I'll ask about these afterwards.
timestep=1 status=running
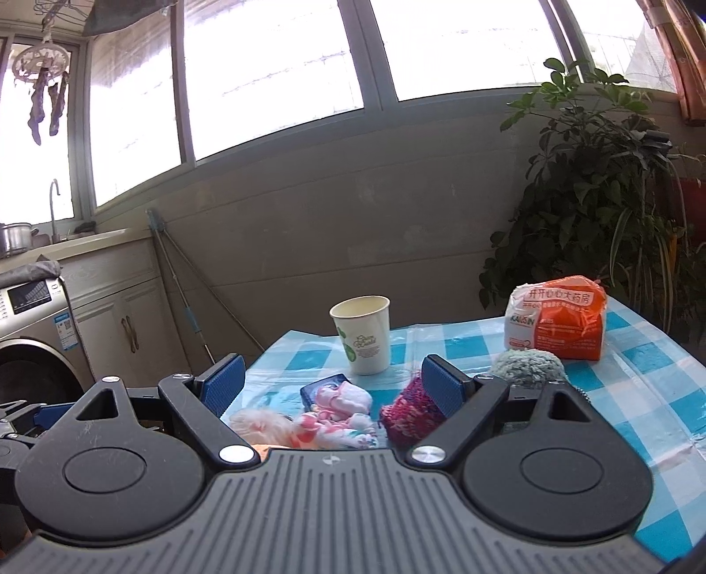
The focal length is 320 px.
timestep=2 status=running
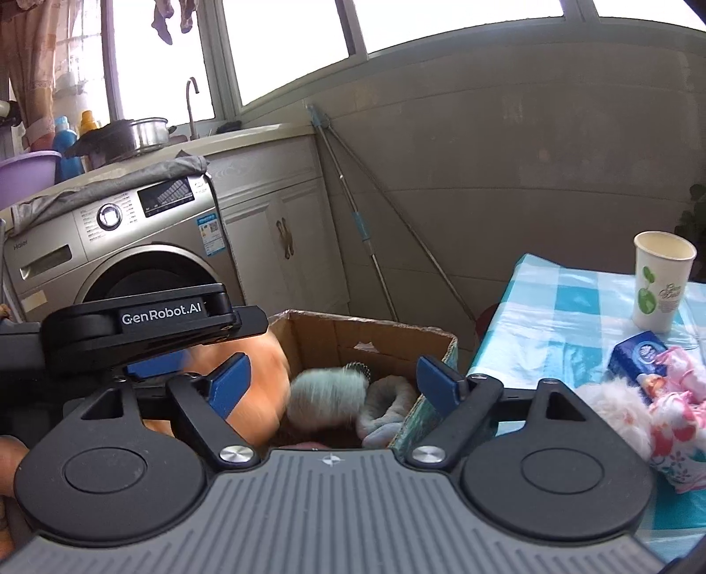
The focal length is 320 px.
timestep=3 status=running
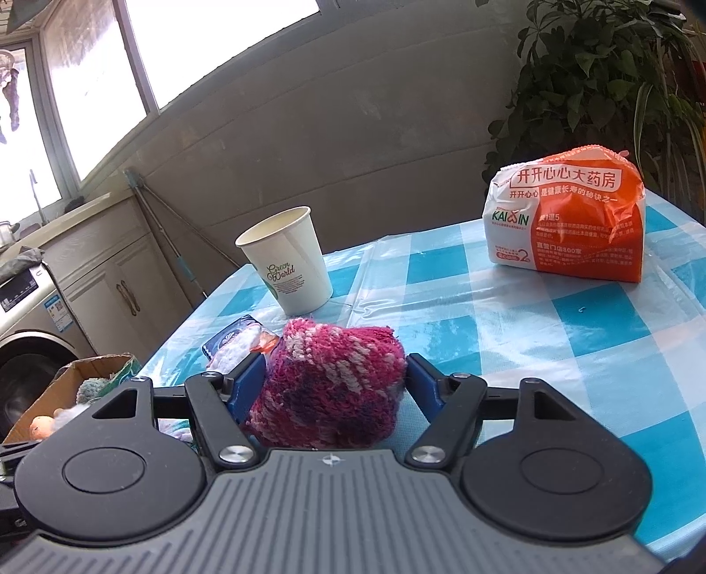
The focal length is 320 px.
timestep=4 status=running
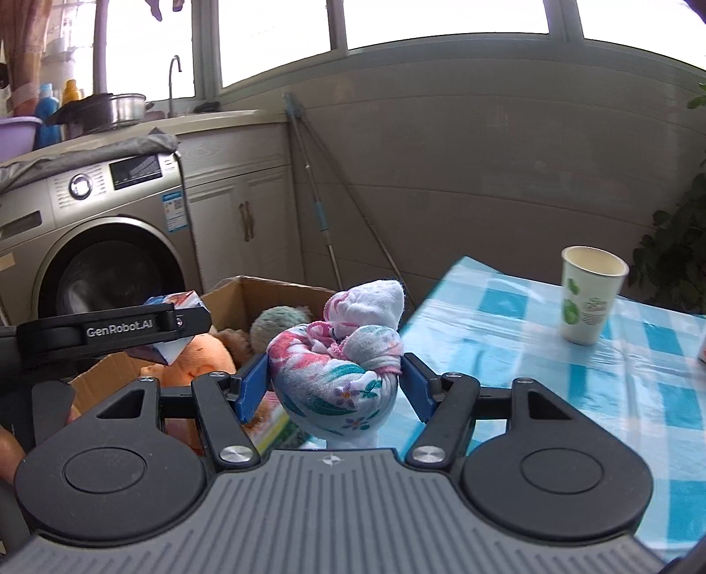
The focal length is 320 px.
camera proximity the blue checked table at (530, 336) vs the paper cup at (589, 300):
paper cup
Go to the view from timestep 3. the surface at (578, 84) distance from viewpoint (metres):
0.39
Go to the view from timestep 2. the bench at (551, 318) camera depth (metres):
0.27
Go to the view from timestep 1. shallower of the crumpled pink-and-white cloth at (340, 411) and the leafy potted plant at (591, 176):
crumpled pink-and-white cloth
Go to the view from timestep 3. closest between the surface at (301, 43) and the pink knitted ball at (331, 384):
pink knitted ball at (331, 384)
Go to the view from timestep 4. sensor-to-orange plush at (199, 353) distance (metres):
0.30
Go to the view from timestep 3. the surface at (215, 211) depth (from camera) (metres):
1.05
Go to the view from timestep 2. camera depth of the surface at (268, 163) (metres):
1.03
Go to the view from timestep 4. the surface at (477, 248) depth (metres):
0.91
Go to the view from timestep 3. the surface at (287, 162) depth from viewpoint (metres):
0.89
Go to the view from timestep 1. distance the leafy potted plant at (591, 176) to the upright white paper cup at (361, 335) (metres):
0.69
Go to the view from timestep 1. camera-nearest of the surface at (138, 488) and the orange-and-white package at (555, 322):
surface at (138, 488)
